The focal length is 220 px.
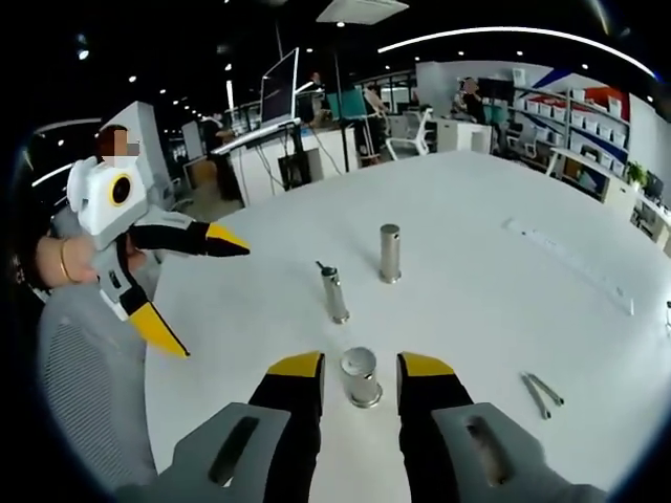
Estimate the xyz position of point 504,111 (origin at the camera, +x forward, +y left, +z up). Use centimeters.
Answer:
(247.1, -266.6, 246.1)

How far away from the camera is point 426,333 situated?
187 mm

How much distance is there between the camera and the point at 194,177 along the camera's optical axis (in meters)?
3.334

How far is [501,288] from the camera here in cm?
21.2

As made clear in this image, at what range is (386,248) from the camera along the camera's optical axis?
0.729 feet

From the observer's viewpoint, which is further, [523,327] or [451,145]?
[451,145]

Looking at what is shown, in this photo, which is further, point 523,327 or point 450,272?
point 450,272

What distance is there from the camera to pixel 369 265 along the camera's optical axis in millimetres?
275

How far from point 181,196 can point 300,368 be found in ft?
15.053

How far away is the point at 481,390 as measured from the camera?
5.17 inches

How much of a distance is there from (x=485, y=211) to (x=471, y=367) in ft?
1.034

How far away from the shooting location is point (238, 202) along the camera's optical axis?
8.787 ft

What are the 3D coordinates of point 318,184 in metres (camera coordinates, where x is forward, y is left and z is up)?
(0.549, 0.078, 0.182)

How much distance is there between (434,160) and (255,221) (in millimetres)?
594

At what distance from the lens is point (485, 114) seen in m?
2.627

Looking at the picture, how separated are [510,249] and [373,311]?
0.735 ft

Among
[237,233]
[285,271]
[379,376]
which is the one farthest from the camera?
[237,233]

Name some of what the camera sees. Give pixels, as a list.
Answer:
- loose cotter pins (536,396)
